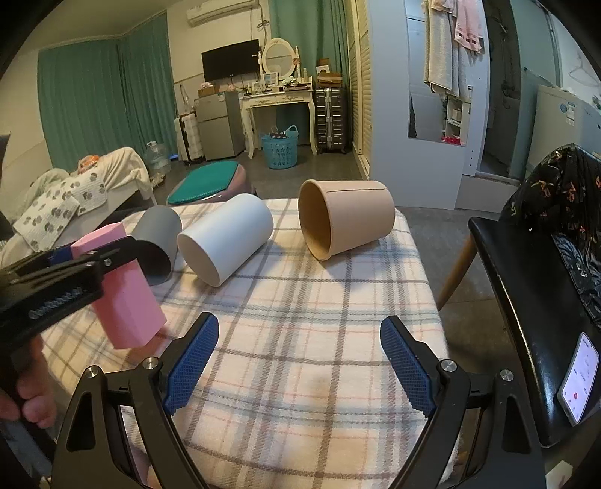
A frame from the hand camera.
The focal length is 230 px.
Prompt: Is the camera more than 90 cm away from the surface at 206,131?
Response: yes

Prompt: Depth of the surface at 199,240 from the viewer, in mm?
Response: ~206 mm

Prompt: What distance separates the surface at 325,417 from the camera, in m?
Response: ~0.136 m

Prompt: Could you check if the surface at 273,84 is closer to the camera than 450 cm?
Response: yes

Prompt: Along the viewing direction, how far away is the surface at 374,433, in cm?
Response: ~12.1 cm

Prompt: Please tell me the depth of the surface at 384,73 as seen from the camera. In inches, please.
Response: ~33.6 in

